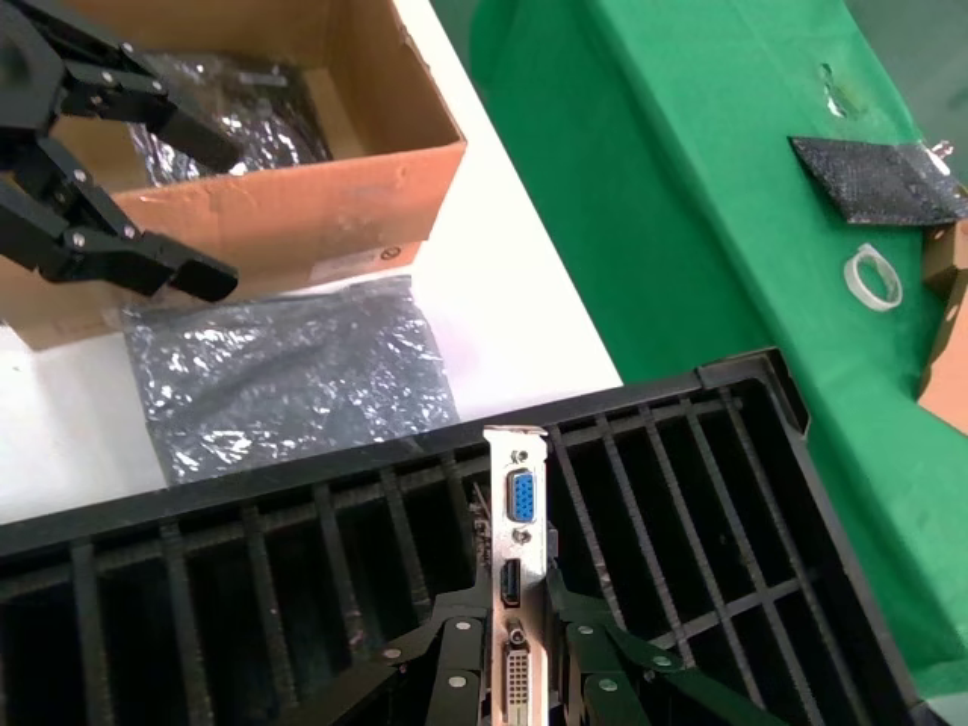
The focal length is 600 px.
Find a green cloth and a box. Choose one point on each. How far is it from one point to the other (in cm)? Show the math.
Green cloth: pixel (646, 114), depth ~ 82.1 cm
Box: pixel (946, 242), depth ~ 87.3 cm
Difference across the image ~ 49.1 cm
Depth difference = 87.3 - 82.1 = 5.2 cm
Straight-line distance = sqrt(difference across the image**2 + depth difference**2) = sqrt(49.1**2 + 5.2**2) = 49.4 cm
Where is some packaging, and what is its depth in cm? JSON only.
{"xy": [946, 374], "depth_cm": 78.2}
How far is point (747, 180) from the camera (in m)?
0.82
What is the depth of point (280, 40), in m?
0.55
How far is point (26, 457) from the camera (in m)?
0.40
